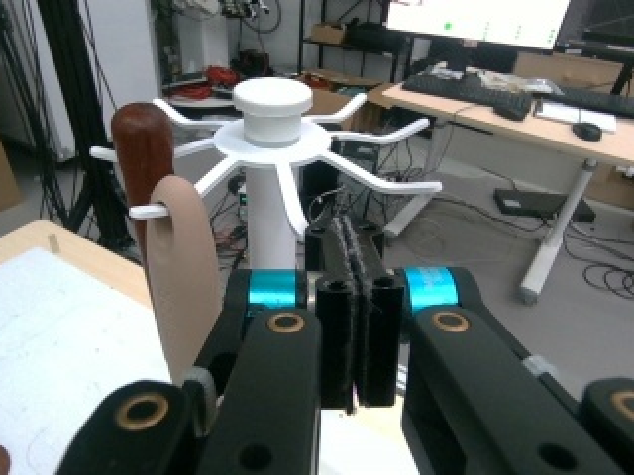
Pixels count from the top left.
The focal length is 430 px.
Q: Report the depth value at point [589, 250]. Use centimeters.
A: Looks like 190.8 centimeters.
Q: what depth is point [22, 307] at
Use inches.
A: Somewhere near 24.0 inches.
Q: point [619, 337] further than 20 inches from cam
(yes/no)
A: Yes
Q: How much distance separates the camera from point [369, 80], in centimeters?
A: 278.3 centimeters or so.
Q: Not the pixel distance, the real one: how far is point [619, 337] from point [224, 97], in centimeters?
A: ~241.8 centimeters
